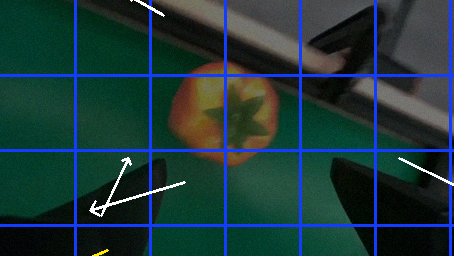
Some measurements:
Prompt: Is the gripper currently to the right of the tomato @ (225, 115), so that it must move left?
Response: yes

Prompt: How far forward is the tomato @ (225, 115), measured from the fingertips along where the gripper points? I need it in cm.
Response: 5.5 centimetres

